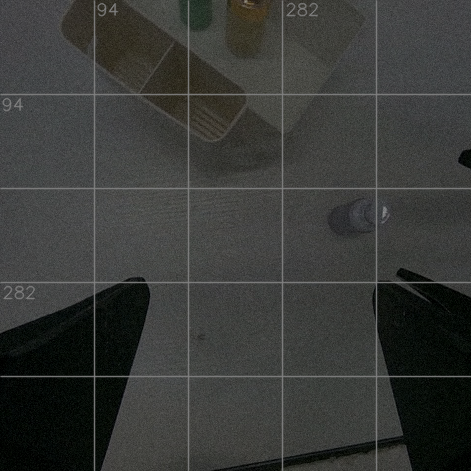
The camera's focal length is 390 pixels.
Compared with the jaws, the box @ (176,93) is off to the left.
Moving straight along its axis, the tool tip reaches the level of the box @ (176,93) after 21 cm.
